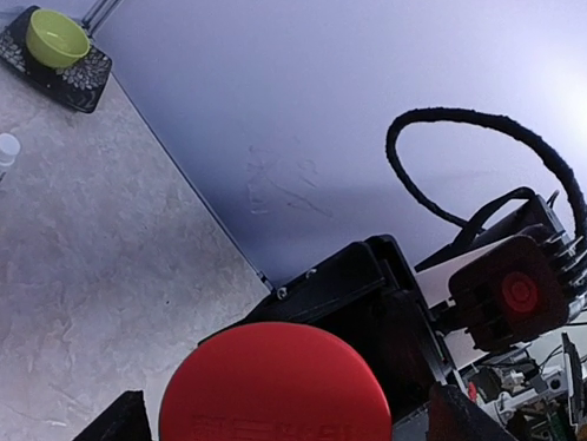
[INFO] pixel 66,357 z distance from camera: 14 inches
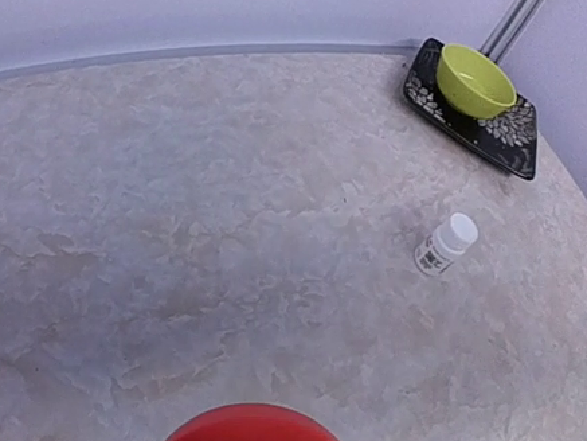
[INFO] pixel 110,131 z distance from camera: 16 inches
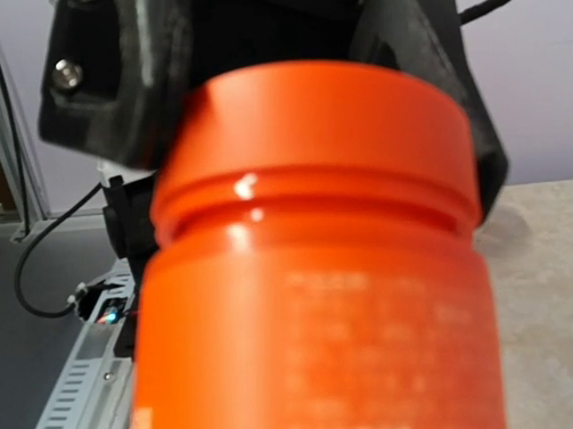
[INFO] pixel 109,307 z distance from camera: 24 inches
